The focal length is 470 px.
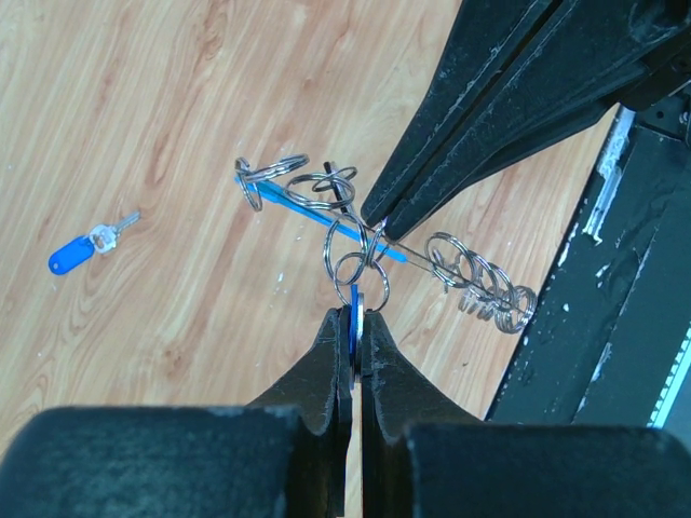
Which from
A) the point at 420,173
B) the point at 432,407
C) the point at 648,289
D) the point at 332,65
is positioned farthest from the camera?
the point at 332,65

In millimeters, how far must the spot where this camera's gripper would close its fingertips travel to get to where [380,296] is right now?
262

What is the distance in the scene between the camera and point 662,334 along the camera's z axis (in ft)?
1.228

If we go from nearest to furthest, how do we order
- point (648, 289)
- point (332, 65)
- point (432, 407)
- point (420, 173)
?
1. point (432, 407)
2. point (420, 173)
3. point (648, 289)
4. point (332, 65)

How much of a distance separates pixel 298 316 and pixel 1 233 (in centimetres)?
30.2

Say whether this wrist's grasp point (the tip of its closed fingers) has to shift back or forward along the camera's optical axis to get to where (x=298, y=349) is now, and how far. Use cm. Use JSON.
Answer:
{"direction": "forward", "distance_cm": 26.6}

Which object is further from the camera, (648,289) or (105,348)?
(105,348)

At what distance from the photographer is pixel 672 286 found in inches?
14.78

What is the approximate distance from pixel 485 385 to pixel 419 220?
311 mm

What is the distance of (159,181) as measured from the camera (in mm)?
439

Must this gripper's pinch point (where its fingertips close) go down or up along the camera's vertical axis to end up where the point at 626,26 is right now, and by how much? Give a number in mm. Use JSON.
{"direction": "up", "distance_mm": 62}

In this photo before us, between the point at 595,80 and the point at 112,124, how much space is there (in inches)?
17.95

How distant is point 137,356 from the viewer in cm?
43.3

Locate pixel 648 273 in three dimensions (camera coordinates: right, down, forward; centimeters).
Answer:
(25.3, 1.2, 37.9)

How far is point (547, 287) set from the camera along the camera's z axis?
392mm

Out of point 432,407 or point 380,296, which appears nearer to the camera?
point 432,407

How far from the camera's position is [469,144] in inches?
4.28

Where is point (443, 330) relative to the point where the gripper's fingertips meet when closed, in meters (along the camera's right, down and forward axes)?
(0.081, 0.043, 0.252)

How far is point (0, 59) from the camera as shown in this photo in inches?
18.31

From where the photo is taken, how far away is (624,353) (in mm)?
377

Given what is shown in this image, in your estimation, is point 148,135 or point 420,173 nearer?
point 420,173

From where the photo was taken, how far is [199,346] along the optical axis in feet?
1.399

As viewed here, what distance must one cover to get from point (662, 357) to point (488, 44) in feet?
1.252

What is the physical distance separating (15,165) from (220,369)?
28.3cm

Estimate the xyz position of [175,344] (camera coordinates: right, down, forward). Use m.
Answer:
(-0.155, 0.078, 0.429)

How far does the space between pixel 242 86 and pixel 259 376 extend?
26.4 centimetres

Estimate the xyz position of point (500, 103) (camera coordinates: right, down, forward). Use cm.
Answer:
(3.4, -3.4, 10.1)
